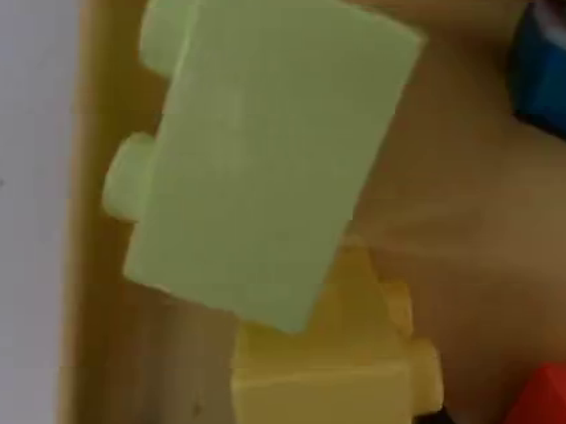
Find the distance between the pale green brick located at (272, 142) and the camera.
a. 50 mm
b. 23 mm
a.
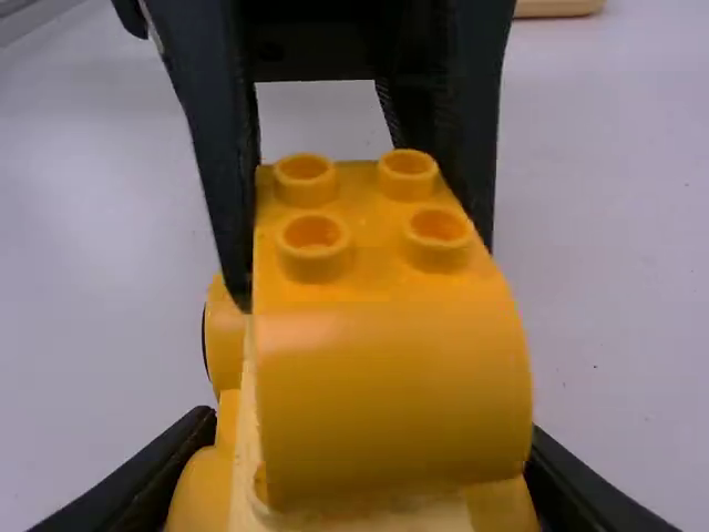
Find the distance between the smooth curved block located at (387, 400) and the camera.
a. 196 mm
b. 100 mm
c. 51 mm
c.
